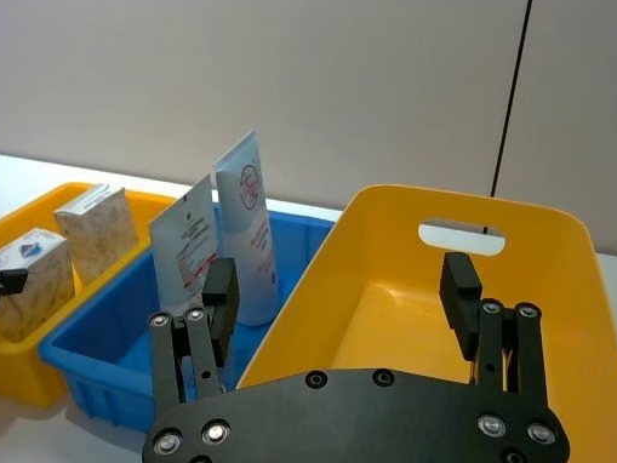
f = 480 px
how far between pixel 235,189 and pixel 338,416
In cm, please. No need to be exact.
28 cm
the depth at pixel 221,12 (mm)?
563 mm
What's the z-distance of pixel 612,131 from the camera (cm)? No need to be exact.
49 cm
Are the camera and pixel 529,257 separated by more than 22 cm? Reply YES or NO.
YES
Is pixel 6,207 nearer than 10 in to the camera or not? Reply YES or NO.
NO
